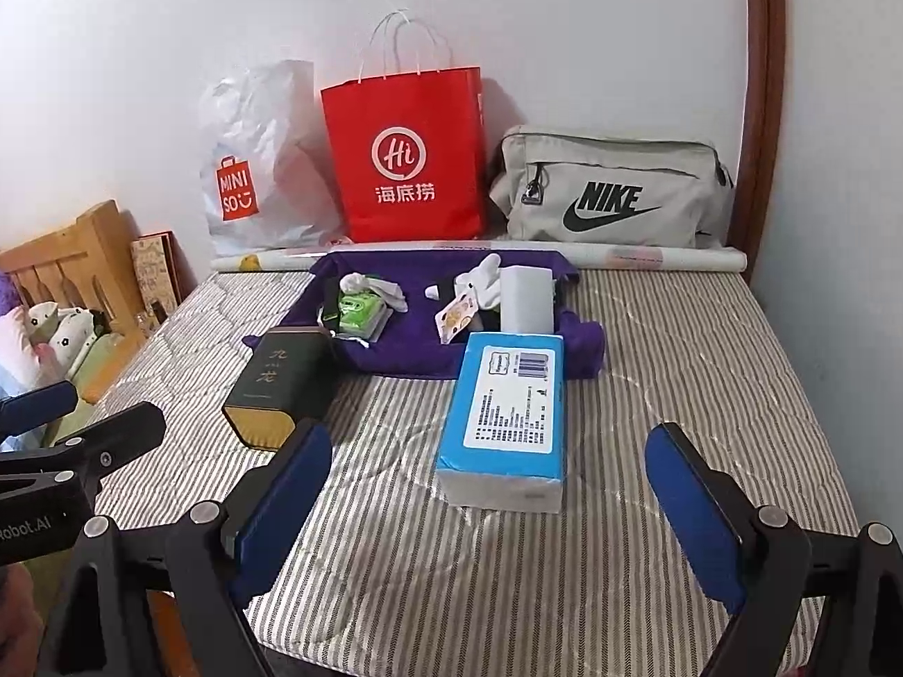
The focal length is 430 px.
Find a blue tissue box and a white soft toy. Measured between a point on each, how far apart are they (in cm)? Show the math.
Blue tissue box: pixel (501, 451), depth ≈ 29.2 cm
White soft toy: pixel (482, 279), depth ≈ 49.8 cm
Gap in the image plane ≈ 13.7 cm
Depth gap = 49.8 - 29.2 = 20.6 cm
Total distance = √(gap in the image plane² + depth gap²) = √(13.7² + 20.6²) = 24.7 cm
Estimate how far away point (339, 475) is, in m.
0.344
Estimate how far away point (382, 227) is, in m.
0.679
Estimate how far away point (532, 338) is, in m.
0.394
